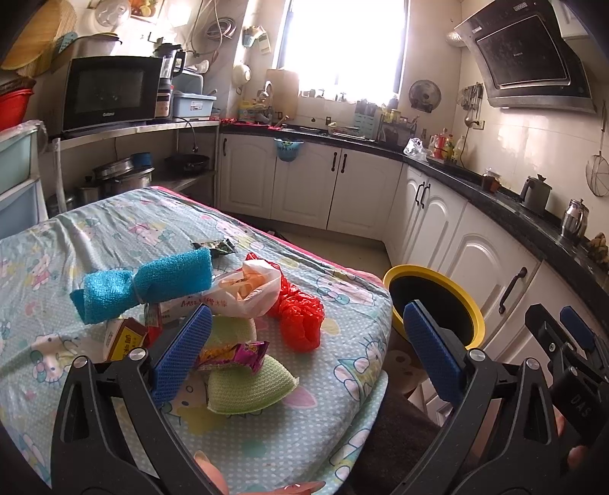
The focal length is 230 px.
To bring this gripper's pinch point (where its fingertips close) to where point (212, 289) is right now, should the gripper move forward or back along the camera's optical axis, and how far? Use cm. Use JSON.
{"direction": "forward", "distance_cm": 9.4}

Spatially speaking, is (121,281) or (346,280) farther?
(346,280)

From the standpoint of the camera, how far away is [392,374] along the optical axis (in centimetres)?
42.3

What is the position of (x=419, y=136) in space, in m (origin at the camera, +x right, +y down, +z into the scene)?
(0.970, -0.892, 1.661)

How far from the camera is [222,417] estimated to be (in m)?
0.165

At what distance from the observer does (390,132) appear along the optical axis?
5.586ft

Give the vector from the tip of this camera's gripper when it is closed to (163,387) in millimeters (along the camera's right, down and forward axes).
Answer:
(-47, 14, -73)

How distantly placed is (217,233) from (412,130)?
185.7 cm

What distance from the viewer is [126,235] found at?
389 millimetres

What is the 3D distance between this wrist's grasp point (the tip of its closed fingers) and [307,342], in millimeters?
139

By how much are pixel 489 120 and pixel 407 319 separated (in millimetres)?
1817

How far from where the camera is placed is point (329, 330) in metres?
0.295

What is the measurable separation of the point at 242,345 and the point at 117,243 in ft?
1.236

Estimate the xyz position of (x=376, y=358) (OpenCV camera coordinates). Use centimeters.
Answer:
(9.2, 14.7, 26.2)

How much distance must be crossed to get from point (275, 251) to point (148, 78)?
2.727 ft

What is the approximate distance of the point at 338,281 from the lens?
0.388 meters

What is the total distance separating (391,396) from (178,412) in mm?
252

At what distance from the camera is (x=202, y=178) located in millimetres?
1407

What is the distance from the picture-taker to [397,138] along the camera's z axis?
169.6cm

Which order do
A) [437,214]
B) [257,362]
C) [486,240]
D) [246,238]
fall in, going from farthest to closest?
[437,214] > [486,240] > [246,238] > [257,362]

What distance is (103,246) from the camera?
0.341 meters

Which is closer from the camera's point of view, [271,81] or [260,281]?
[260,281]

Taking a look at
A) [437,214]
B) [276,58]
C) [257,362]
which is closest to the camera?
[257,362]

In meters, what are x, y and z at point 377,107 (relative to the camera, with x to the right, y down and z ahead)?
(0.620, -1.149, 1.703)

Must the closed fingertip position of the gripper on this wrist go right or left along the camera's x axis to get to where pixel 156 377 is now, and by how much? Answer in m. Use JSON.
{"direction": "left", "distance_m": 0.048}

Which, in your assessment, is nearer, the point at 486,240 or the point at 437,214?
the point at 486,240

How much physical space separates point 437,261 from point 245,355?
85.1 cm
